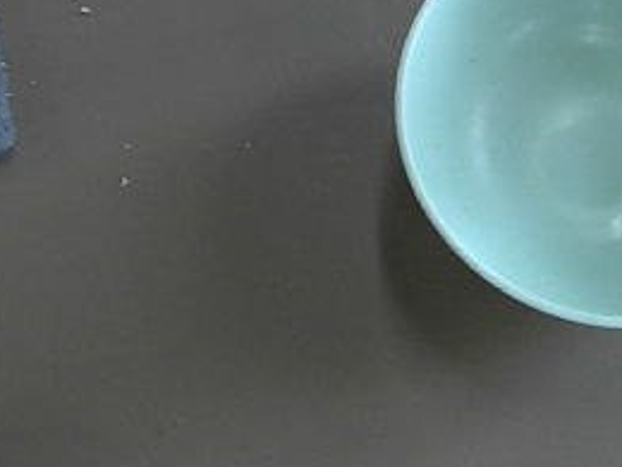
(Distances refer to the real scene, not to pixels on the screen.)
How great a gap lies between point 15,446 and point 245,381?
0.08 m

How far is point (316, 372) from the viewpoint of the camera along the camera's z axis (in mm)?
384

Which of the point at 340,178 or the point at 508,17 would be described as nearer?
the point at 508,17

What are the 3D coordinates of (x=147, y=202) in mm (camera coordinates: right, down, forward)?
(-59, -11, 398)

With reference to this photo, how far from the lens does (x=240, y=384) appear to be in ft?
1.26

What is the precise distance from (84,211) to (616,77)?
19.4 centimetres

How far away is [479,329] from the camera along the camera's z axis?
38.2 cm

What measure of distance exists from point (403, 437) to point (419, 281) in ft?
0.17

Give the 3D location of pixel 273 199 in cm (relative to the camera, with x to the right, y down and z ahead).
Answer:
(-1.3, -1.2, 39.4)

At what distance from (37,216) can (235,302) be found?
0.08 m

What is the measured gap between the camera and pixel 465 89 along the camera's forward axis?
369 millimetres

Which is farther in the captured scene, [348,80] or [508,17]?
[348,80]

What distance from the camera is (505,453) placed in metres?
0.38

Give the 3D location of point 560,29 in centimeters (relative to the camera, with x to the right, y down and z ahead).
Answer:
(8.6, -7.0, 37.5)

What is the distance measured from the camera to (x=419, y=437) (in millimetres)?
378

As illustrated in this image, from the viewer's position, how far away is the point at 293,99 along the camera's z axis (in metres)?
0.40

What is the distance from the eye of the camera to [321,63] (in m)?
0.40

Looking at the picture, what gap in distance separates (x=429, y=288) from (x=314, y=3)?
0.11m

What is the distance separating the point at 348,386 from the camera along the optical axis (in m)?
0.38

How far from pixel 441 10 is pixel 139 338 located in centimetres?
15.4
